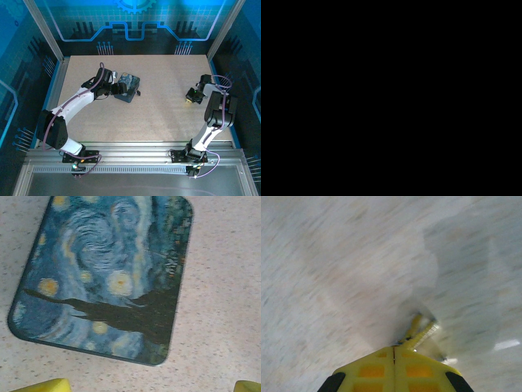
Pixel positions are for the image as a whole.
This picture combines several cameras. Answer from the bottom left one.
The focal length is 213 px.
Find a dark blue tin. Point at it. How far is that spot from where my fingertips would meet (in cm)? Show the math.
Where the fingertips would meet: at (151, 391), depth: about 9.3 cm
Dark blue tin: at (106, 270), depth: about 17.2 cm
Forward = object depth - fingertip depth = 17.2 - 9.3 = 7.9 cm
Right of the fingertips: about -3.6 cm
Down from the fingertips: about -6.9 cm
Total distance = sqrt(forward^2 + right^2 + down^2) = sqrt(7.9^2 + (-3.6)^2 + (-6.9)^2) = 11.1 cm
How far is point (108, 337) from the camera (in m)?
0.17
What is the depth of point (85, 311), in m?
0.16
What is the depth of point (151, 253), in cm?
19.3
